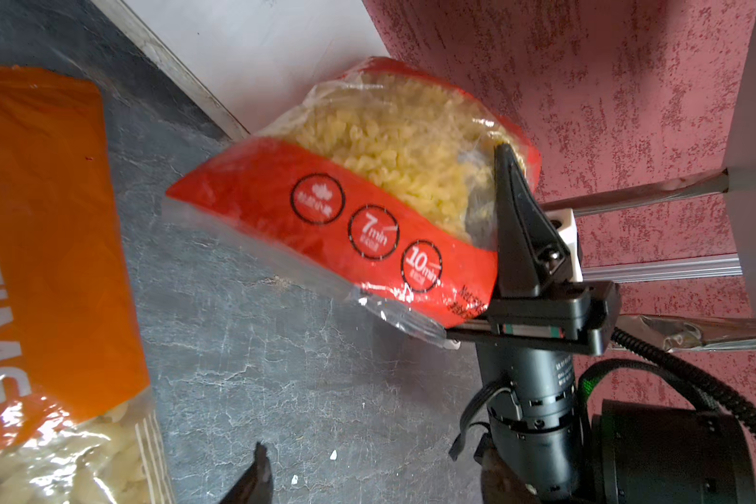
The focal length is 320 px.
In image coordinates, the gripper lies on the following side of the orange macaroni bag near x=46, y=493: right.
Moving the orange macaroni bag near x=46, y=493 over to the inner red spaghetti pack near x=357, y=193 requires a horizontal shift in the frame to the right.
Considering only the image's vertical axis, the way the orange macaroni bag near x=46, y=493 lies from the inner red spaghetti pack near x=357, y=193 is down.
